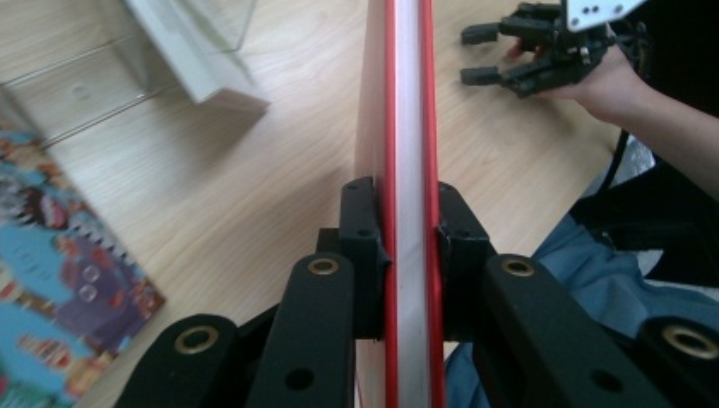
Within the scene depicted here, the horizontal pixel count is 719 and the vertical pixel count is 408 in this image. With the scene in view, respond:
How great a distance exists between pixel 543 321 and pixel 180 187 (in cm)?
28.8

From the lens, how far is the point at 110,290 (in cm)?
22.6

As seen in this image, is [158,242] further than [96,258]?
Yes

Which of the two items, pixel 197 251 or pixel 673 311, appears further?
pixel 673 311

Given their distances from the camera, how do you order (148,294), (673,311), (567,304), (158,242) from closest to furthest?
(567,304)
(148,294)
(158,242)
(673,311)

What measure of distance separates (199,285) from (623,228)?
23.89 inches

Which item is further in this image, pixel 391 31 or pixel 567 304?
pixel 391 31

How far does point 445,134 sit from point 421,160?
1.102 ft

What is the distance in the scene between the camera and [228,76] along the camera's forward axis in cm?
22.1

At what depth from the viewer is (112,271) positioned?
23.7 centimetres

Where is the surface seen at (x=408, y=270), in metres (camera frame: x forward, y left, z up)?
(0.082, -0.011, -0.015)

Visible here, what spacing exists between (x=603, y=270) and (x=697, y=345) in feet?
1.621

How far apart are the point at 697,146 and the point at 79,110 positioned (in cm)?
56.9

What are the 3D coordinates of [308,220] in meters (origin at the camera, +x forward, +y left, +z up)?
(0.331, 0.045, -0.014)

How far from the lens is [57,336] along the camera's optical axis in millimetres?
175

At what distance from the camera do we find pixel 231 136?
12.18 inches

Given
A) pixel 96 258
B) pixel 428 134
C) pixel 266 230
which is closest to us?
pixel 428 134

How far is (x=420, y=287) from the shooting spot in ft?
0.268

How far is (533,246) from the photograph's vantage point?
449mm

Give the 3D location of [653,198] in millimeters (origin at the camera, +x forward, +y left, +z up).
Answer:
(534, -426, 9)

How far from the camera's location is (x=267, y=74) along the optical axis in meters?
0.328

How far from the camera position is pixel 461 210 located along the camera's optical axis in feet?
0.301

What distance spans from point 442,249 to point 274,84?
0.949 feet
